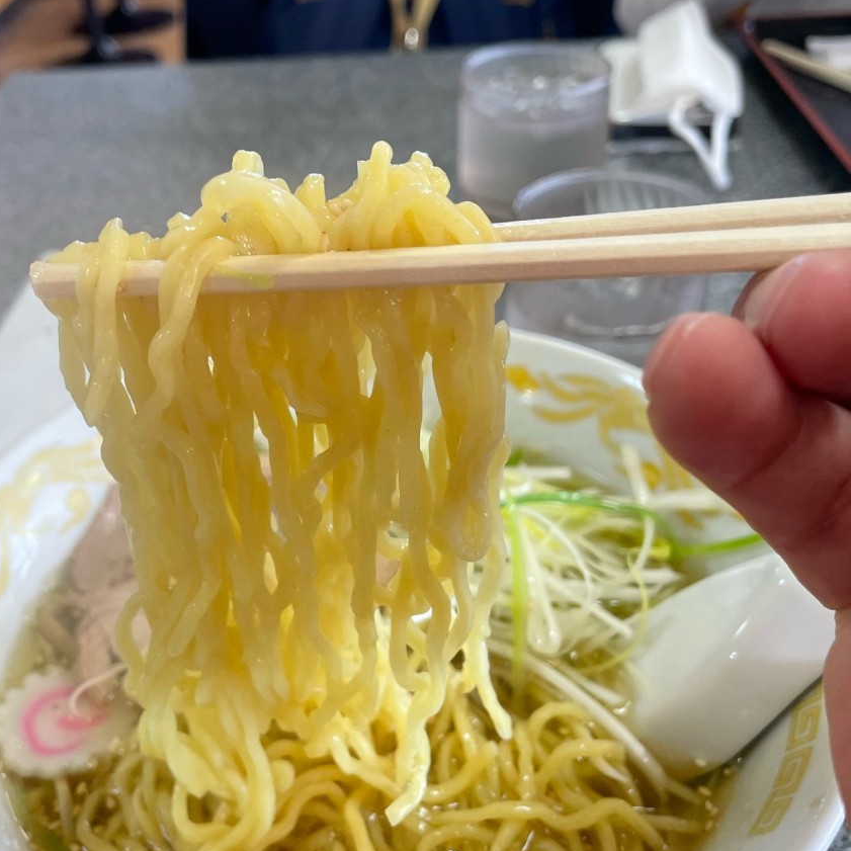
**How far is the white spoon from where the picture was taken in cm?**
37 cm

**Which is the more distant of the spot at pixel (220, 687) and the clear plastic cup seen at (597, 299)?**
the clear plastic cup seen at (597, 299)

**camera to the spot at pixel (163, 180) longer than camera to the spot at pixel (790, 513)? Return a boolean.**
true

**distance from camera to the spot at pixel (672, 67) in cm?**
62 cm

**The clear plastic cup seen at (597, 299) and the spot at pixel (672, 67): distance in cm?**
16 cm

